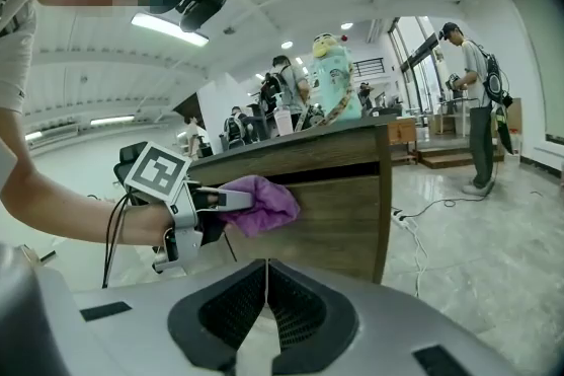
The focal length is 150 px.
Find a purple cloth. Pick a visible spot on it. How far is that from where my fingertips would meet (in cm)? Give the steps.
Where the fingertips would meet: at (256, 257), depth: about 10.7 cm
Purple cloth: at (275, 208), depth: about 27.0 cm
Ahead = object depth - fingertip depth = 27.0 - 10.7 = 16.3 cm
Right of the fingertips: about 2.4 cm
Down from the fingertips: about -1.2 cm
Distance = sqrt(ahead^2 + right^2 + down^2) = sqrt(16.3^2 + 2.4^2 + (-1.2)^2) = 16.5 cm
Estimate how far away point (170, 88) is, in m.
3.213
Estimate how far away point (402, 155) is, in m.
2.013
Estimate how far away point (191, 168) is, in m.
0.366
